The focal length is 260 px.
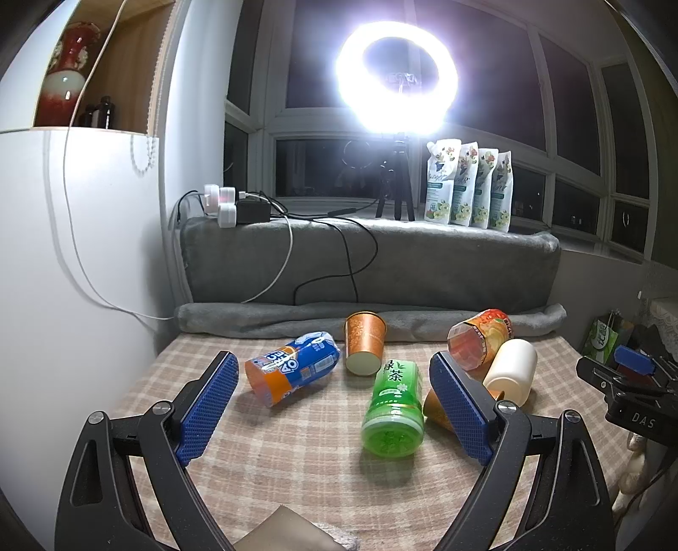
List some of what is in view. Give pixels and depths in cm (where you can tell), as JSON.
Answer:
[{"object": "blue-orange cup", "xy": [293, 373], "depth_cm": 30.5}, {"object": "green cup", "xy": [394, 407], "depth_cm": 23.5}, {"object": "white cabinet", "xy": [64, 296]}]

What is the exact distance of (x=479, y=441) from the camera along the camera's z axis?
0.200 feet

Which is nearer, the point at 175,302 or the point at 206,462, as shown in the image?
the point at 206,462

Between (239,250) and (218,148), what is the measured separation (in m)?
0.41

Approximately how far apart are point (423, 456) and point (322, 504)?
0.12 metres

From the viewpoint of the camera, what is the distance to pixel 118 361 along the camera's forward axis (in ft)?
1.03

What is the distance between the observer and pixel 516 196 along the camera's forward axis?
3.778 ft

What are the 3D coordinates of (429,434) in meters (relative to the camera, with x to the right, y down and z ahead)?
(0.115, 0.184, 0.261)

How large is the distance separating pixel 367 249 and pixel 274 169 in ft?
2.95

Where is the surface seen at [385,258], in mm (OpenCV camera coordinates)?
(91, -42, 462)

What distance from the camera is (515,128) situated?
0.99m

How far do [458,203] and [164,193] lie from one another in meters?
0.70

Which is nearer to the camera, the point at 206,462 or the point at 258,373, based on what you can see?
the point at 206,462

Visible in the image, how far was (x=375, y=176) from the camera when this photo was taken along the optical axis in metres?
1.17

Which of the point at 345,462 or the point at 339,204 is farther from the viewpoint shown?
the point at 339,204

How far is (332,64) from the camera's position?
0.93 meters

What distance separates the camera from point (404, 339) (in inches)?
17.82

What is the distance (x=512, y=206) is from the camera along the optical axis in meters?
1.17
